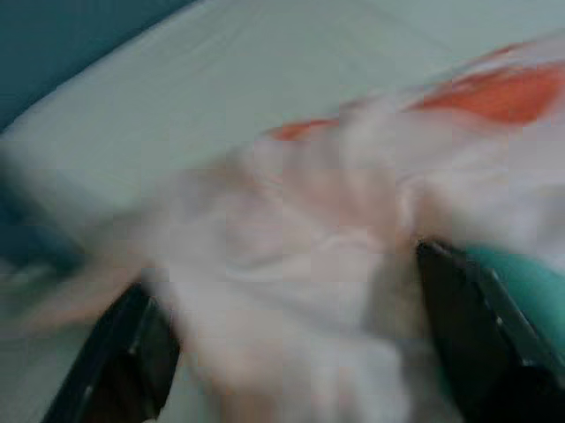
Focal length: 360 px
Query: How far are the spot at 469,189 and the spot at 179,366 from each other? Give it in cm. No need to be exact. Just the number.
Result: 9
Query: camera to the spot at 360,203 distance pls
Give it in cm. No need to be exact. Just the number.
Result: 11
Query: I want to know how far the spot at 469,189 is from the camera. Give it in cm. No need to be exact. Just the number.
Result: 11
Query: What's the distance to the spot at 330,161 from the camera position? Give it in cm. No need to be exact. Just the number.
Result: 12
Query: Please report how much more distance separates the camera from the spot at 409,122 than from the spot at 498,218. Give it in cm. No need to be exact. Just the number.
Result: 3
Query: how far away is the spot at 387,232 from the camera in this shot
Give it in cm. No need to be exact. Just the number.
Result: 11
